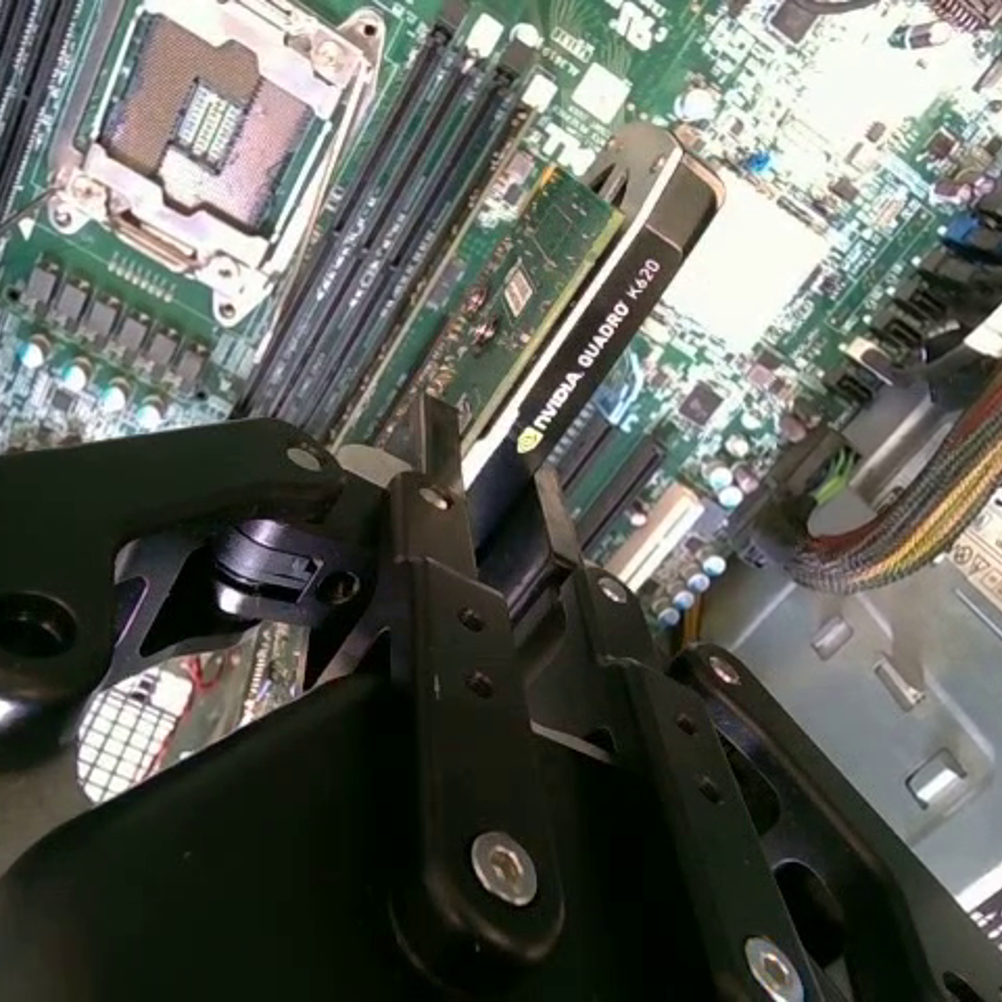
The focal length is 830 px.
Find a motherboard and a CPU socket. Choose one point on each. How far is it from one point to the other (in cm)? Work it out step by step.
Motherboard: at (124, 218), depth ≈ 25.4 cm
CPU socket: at (230, 109), depth ≈ 24.0 cm
Difference in the image plane ≈ 4.5 cm
Depth difference = 25.4 - 24.0 = 1.4 cm
Distance = √(difference in the image plane² + depth difference²) = √(4.5² + 1.4²) = 4.7 cm
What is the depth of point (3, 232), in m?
0.254
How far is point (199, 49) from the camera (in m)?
0.233
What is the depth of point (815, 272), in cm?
26.7
